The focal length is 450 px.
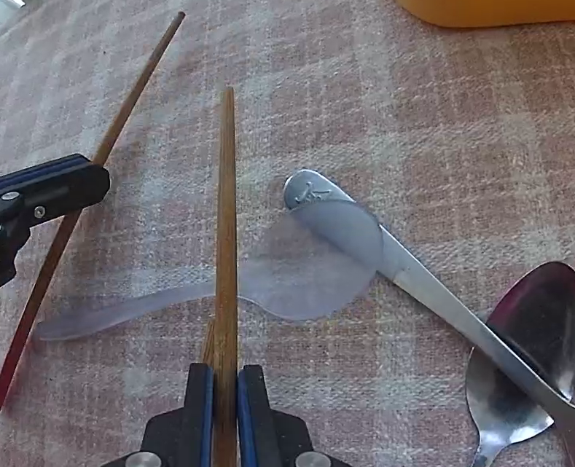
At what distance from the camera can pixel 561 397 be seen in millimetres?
101

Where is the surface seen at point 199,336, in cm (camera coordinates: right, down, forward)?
(-3.1, 3.7, 15.4)

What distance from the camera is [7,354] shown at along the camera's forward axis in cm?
18.1

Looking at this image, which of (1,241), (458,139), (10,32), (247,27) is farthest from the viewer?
(10,32)

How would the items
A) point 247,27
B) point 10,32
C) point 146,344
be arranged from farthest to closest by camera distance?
1. point 10,32
2. point 247,27
3. point 146,344

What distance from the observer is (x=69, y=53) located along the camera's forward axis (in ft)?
0.812

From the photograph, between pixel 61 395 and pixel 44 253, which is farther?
pixel 44 253

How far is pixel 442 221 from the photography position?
5.29 inches

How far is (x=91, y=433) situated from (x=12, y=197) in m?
0.101

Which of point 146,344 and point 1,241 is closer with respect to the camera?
point 1,241

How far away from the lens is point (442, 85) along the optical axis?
5.79 inches

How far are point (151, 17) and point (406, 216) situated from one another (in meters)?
0.181

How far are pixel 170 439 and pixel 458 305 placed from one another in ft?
0.284

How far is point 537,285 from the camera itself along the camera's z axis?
0.107 m

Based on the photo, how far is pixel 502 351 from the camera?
0.111m

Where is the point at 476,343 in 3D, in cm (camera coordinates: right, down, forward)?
(5.5, 3.0, 11.7)

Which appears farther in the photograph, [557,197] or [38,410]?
[38,410]

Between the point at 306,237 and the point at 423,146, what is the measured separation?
5.0 centimetres

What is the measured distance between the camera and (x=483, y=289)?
0.406 feet

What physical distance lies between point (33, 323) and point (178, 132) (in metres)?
0.116

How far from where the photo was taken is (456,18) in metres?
0.144

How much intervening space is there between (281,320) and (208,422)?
5.6 centimetres

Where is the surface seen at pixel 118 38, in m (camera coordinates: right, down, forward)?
(-0.094, -0.115, 0.229)
